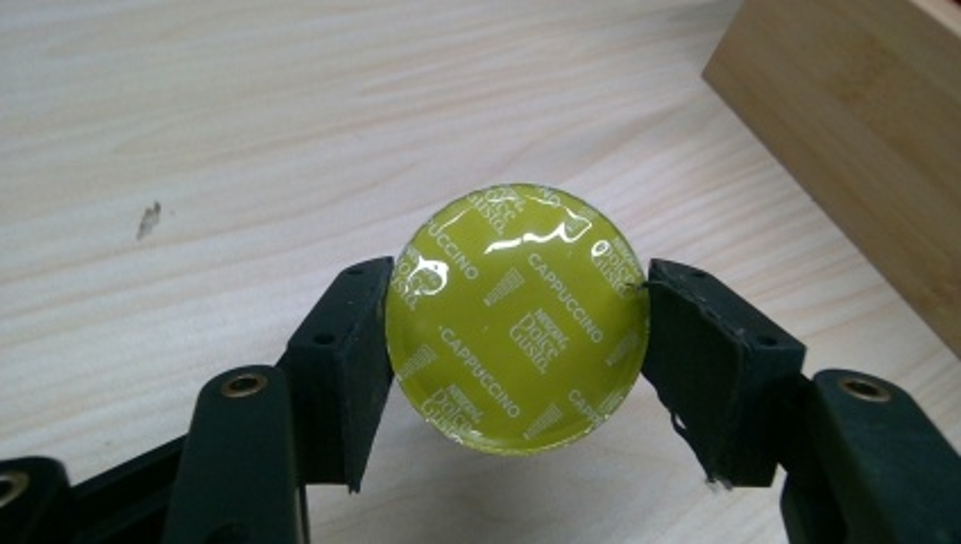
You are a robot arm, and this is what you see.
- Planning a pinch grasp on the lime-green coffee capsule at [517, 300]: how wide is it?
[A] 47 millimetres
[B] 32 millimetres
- A
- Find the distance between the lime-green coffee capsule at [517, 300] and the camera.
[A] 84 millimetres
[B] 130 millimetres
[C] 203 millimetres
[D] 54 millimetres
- A
